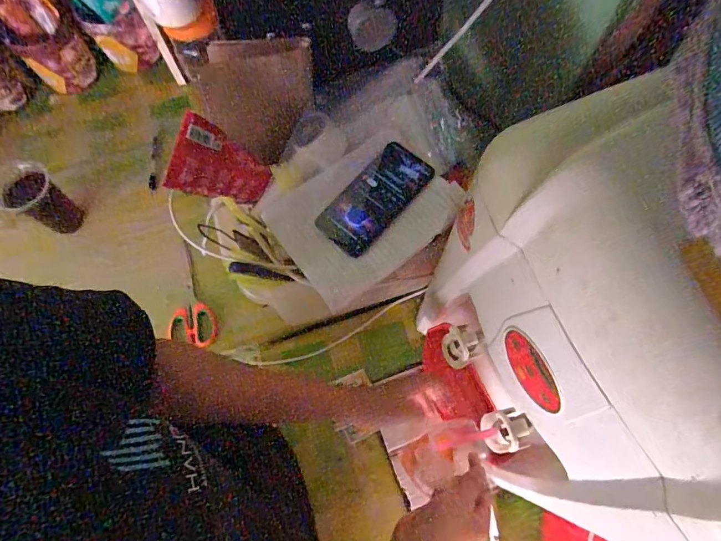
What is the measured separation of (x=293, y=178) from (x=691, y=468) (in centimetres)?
46.9

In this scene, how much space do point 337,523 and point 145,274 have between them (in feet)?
1.82

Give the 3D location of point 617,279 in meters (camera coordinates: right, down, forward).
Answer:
(0.138, 0.005, 0.221)

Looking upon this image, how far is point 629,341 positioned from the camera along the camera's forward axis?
220mm

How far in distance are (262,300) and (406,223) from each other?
1.011 feet

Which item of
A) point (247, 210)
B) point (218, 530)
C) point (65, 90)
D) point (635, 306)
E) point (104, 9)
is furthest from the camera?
point (65, 90)

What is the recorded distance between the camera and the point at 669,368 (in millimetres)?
207

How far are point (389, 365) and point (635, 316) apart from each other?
0.49 m

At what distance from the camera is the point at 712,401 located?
0.20 metres

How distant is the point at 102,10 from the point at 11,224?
1.308 ft

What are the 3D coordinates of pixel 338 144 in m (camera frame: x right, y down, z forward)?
(-0.029, -0.167, 0.542)

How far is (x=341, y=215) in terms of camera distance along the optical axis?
0.52 metres

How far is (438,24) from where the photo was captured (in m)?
0.58

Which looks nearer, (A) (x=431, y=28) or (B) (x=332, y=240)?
(B) (x=332, y=240)

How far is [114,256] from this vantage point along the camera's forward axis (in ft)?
2.52

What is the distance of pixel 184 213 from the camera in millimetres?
758

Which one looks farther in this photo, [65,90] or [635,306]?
[65,90]

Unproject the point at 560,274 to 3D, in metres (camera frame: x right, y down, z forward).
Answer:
(0.119, 0.002, 0.245)

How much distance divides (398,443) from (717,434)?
49.4 centimetres

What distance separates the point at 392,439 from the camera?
25.22 inches

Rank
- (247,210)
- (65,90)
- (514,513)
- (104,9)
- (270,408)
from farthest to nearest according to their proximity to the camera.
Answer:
1. (65,90)
2. (104,9)
3. (514,513)
4. (247,210)
5. (270,408)

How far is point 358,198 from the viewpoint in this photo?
1.715ft

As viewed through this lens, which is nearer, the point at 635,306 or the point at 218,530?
the point at 635,306
